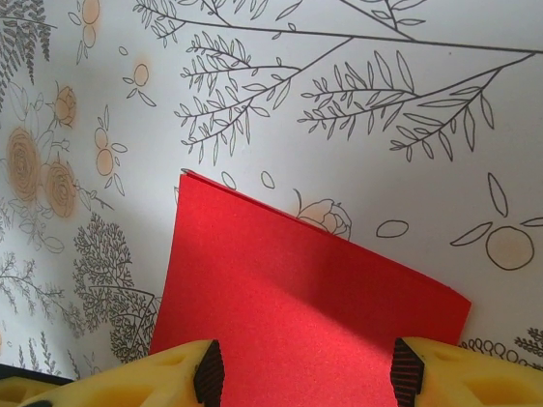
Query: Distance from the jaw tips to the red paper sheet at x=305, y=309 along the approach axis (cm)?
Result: Around 1.6 cm to go.
